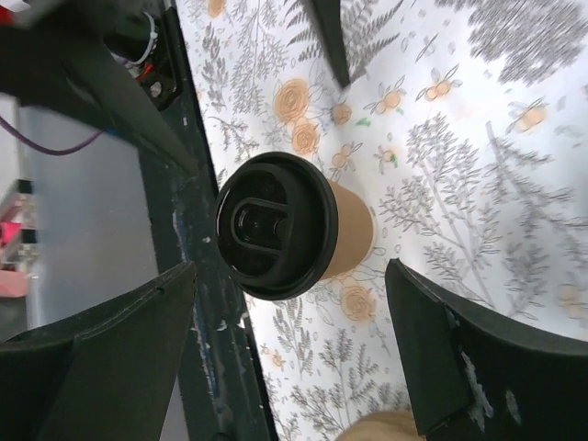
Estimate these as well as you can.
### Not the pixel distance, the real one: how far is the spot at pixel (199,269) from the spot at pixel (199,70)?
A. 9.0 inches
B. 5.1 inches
A

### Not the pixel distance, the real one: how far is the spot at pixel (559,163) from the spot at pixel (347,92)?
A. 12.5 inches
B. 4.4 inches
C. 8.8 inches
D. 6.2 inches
D

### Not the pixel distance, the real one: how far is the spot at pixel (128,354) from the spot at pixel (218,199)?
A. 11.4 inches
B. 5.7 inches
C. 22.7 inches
B

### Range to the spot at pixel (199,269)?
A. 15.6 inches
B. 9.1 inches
A

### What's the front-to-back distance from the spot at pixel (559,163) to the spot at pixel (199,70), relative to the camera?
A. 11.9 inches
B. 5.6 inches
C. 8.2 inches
C

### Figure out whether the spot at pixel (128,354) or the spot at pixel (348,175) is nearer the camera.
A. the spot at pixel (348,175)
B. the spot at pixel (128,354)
B

